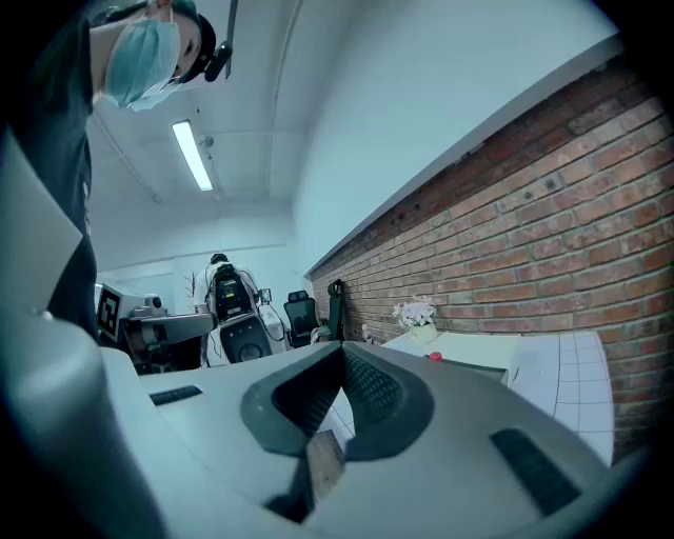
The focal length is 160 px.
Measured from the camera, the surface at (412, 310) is 63.4 cm away.
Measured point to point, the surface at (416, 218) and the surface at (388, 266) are 36.1 cm apart.
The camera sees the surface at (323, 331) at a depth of 157.6 cm.
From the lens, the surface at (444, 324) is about 65.7 cm away.
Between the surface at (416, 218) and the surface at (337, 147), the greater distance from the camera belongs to the surface at (337, 147).
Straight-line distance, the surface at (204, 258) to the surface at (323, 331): 254.7 cm.
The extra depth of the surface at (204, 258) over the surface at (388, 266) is 138.7 cm.
